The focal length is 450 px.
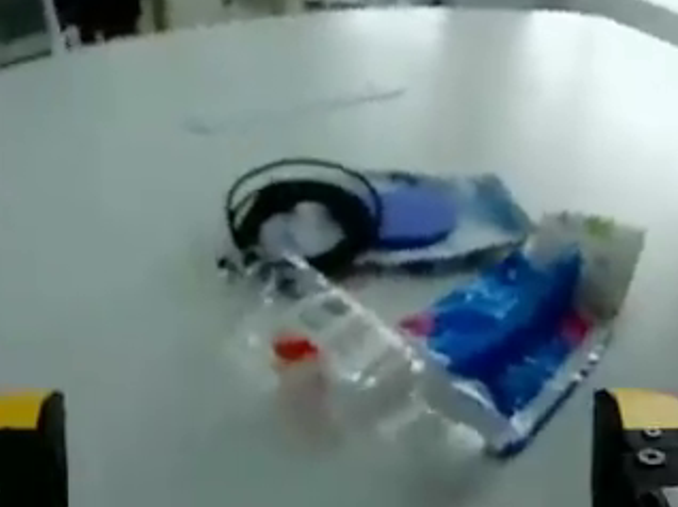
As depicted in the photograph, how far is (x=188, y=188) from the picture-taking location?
410 millimetres

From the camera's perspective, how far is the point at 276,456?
0.219 meters

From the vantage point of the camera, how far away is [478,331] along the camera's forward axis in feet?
0.859

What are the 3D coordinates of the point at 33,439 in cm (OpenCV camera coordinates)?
(-6.4, 4.2, 7.5)

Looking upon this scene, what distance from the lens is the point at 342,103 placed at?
0.583 metres

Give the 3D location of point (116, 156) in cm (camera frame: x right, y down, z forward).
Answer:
(-24.9, -10.4, 45.4)

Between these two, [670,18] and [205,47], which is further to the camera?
[670,18]

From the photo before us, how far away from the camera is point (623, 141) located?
21.40 inches

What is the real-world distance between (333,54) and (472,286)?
0.608 m

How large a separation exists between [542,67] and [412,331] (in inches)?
30.75

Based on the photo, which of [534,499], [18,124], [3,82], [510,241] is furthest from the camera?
[3,82]

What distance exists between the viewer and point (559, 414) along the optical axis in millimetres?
238

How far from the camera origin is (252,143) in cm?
48.2

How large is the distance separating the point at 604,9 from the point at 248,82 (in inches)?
92.28

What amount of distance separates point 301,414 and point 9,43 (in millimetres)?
2420

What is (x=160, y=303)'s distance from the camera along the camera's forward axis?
11.69 inches

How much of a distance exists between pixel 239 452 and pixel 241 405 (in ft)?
0.098

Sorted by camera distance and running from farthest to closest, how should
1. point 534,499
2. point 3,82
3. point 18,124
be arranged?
point 3,82 > point 18,124 > point 534,499

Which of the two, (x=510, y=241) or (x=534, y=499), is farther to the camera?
(x=510, y=241)

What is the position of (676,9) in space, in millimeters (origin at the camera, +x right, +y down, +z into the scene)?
(1748, -1169, 1563)

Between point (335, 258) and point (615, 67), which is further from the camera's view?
point (615, 67)

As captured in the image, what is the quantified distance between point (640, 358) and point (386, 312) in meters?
0.190

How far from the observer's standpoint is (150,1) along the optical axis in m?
2.623
